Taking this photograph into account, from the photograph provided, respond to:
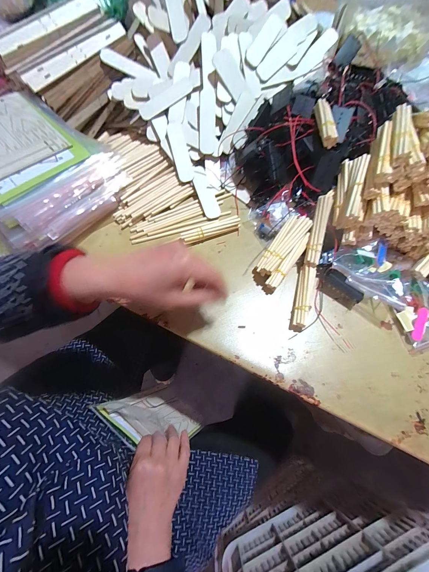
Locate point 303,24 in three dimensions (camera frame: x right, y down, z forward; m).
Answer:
(0.166, -0.489, 0.483)

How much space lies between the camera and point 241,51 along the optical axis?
0.448 meters

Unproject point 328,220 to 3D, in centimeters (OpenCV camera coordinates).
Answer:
(17.3, -9.9, 38.1)

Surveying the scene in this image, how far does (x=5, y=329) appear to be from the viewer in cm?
27.4

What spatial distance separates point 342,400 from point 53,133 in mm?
560

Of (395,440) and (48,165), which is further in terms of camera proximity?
(48,165)

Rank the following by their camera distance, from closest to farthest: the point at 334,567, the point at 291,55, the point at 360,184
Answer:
the point at 360,184, the point at 334,567, the point at 291,55

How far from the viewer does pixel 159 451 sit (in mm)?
352

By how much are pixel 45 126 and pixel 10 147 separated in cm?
5.9

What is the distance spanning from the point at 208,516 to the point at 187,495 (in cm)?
4.8

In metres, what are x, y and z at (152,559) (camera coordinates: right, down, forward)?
(-0.072, 0.316, 0.277)

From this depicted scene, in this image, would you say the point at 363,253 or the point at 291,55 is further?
the point at 291,55

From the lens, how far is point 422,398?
0.318m

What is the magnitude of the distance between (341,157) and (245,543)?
0.802 metres

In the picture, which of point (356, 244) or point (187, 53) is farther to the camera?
point (187, 53)

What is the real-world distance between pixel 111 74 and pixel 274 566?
943 mm

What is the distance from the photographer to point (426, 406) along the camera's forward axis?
0.314 m

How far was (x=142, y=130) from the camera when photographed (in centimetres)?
48.6

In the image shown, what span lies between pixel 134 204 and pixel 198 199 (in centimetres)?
11.1

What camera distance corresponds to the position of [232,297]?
37.5 centimetres

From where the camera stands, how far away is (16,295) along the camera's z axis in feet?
0.810

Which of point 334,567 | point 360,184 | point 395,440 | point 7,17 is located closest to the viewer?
point 395,440

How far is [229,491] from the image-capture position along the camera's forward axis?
420 mm
